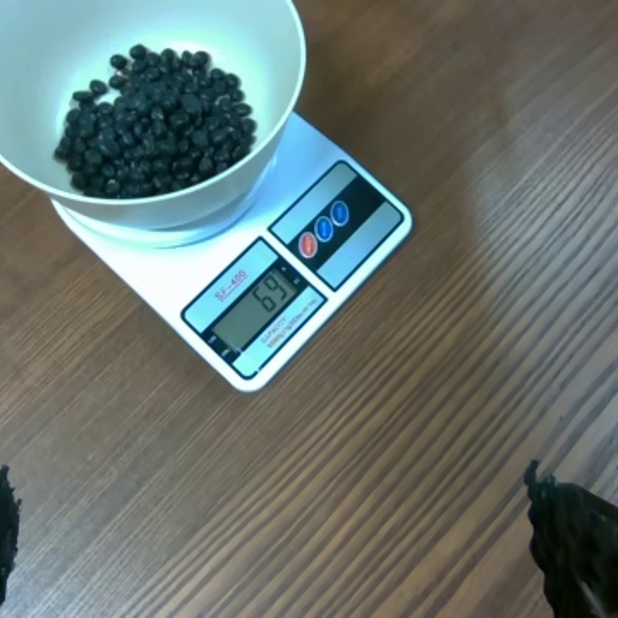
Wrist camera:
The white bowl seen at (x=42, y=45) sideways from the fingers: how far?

Roughly 13.8cm left.

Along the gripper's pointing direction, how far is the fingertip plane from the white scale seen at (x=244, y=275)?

Looks like 23.0cm.

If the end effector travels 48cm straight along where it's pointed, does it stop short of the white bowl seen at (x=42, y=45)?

Nope

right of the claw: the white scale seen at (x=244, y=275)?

Nope

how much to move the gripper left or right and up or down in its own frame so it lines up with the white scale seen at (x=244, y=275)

Move 2.5cm left and 5.2cm down.

